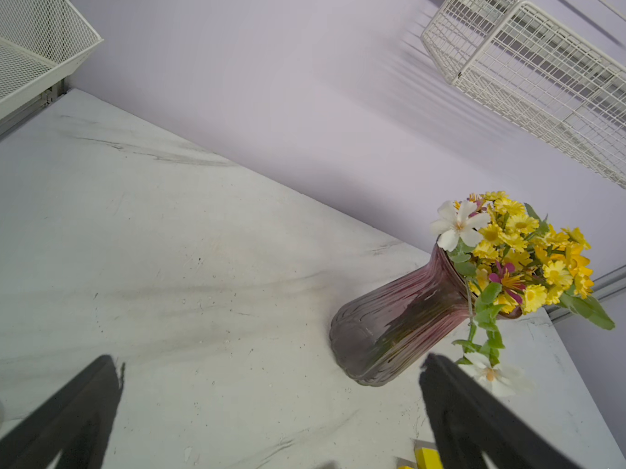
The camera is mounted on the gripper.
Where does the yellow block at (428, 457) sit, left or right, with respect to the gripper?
Right
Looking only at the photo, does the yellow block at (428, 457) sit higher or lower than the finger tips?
Lower
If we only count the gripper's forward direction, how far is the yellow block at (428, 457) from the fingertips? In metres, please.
0.146m
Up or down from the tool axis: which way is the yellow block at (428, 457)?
Down
